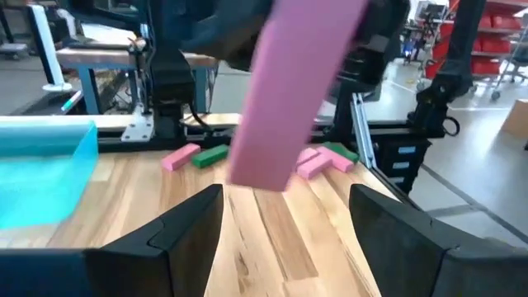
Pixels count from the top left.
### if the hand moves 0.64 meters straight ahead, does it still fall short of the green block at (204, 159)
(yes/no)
no

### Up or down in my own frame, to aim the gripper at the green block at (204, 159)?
Shift down.

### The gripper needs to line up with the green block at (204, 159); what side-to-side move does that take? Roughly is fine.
It comes to 0.12 meters left.

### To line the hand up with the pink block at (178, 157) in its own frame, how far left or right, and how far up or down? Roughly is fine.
Move 0.16 meters left and 0.11 meters down.

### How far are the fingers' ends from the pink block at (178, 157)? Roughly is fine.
roughly 0.38 meters

